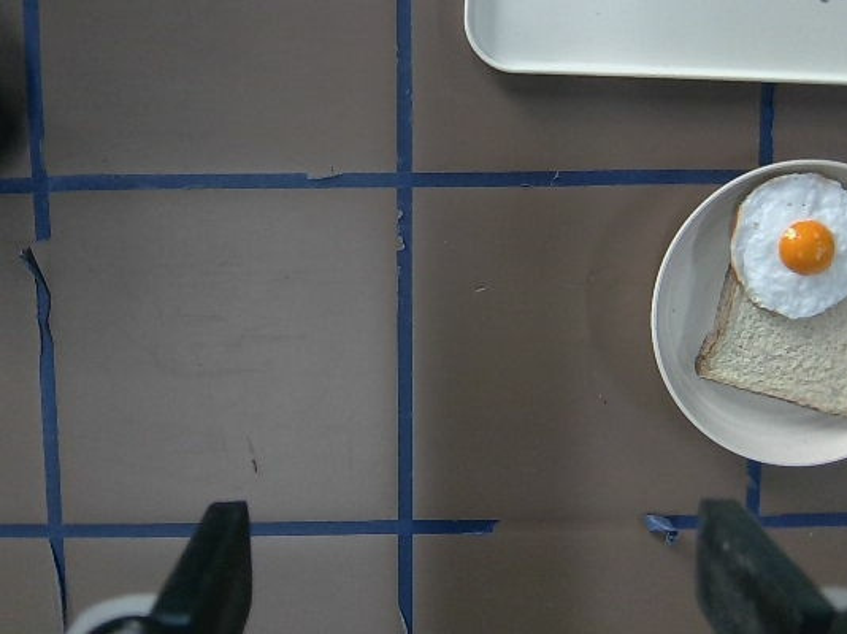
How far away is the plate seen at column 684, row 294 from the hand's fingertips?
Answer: 0.368 m.
